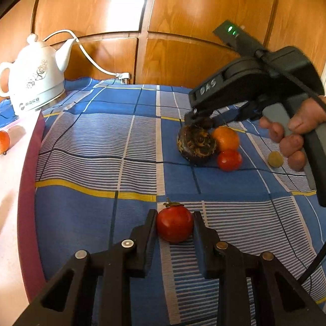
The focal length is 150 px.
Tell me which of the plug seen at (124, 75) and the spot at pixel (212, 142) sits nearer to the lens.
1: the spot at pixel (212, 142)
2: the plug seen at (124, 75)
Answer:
1
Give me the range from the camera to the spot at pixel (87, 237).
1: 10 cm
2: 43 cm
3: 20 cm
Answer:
1
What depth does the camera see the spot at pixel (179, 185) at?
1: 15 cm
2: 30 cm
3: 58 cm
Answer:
1
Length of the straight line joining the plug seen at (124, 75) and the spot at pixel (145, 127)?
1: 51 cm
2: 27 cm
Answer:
2
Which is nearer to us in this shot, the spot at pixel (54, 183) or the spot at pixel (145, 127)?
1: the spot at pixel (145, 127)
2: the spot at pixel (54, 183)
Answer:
2
